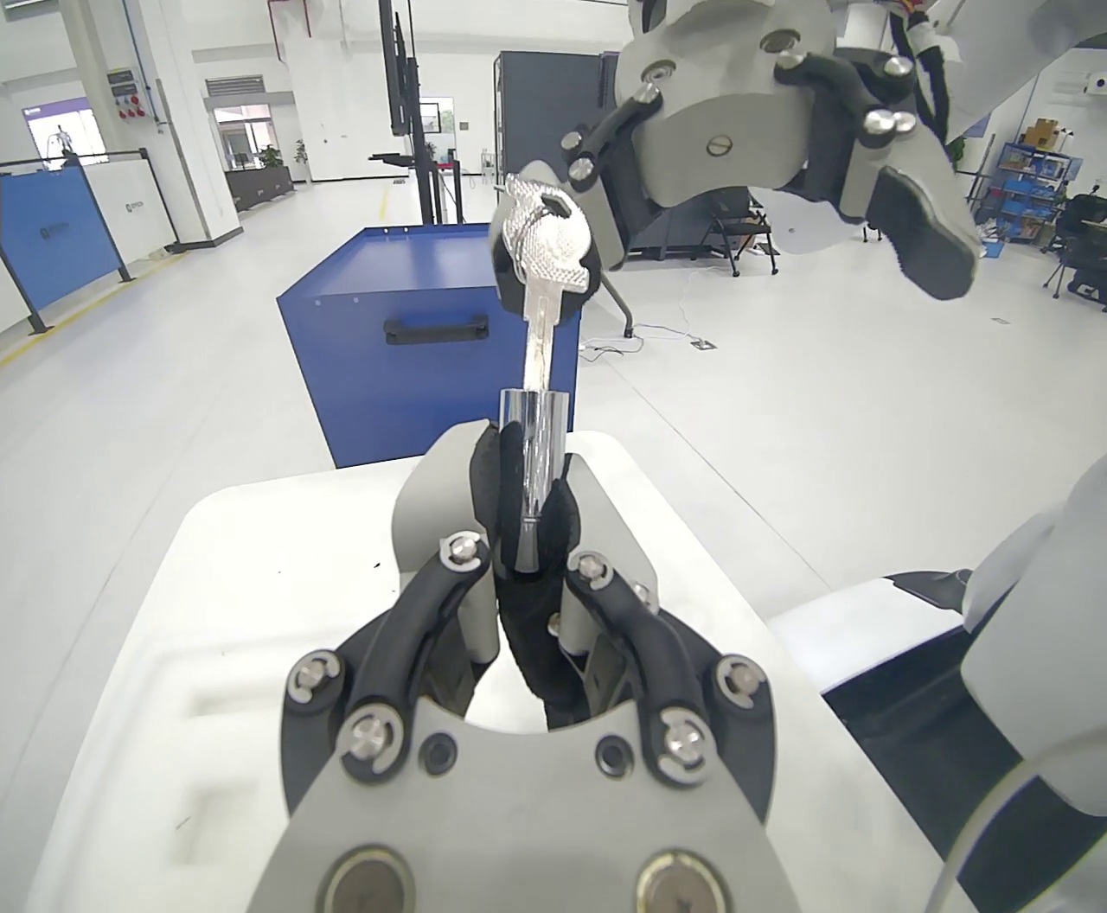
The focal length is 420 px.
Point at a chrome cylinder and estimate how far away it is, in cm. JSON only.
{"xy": [540, 413], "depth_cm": 11.7}
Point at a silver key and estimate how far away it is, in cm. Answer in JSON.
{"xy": [547, 245], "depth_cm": 11.8}
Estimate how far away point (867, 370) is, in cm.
221.7
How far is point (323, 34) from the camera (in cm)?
480.2
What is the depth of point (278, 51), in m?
4.783
